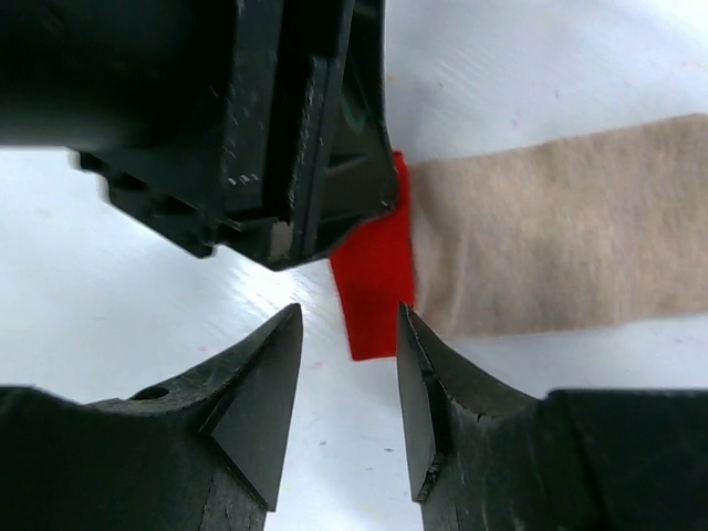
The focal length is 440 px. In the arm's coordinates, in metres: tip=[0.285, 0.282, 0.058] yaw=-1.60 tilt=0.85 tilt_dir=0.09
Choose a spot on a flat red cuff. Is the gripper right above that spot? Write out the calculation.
Flat red cuff: at (374, 277)
Going straight down, the gripper lands at: (365, 301)
Gap right in the image ≈ 0.004 m
Gap up in the image ≈ 0.010 m
Image right, in the arm's axes = (cos(yaw), sin(yaw)) = (cos(-1.60), sin(-1.60)) = (-0.029, -1.000)
Image up, in the arm's axes = (-sin(yaw), cos(yaw)) = (1.000, -0.029)
Move = gap right × image right + gap up × image up = 0.004 × (-0.029, -1.000) + 0.010 × (1.000, -0.029) = (0.010, -0.004) m
New position = tip + move = (0.285, 0.282) + (0.010, -0.004) = (0.295, 0.278) m
Length of the move = √(0.010² + (-0.004)²) = 0.011 m
Lined up (within 0.02 m)? 0.011 < 0.02, so yes
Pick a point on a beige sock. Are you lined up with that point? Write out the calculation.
Beige sock: at (553, 238)
Going straight down, the gripper lands at: (365, 301)
Gap right in the image ≈ 0.081 m
Gap up in the image ≈ 0.027 m
Image right, in the arm's axes = (cos(yaw), sin(yaw)) = (cos(-1.60), sin(-1.60)) = (-0.029, -1.000)
Image up, in the arm's axes = (-sin(yaw), cos(yaw)) = (1.000, -0.029)
Move = gap right × image right + gap up × image up = 0.081 × (-0.029, -1.000) + 0.027 × (1.000, -0.029) = (0.025, -0.082) m
New position = tip + move = (0.285, 0.282) + (0.025, -0.082) = (0.310, 0.200) m
Length of the move = √(0.025² + (-0.082)²) = 0.086 m
Lined up (within 0.02 m)? 0.086 ≥ 0.02, so no
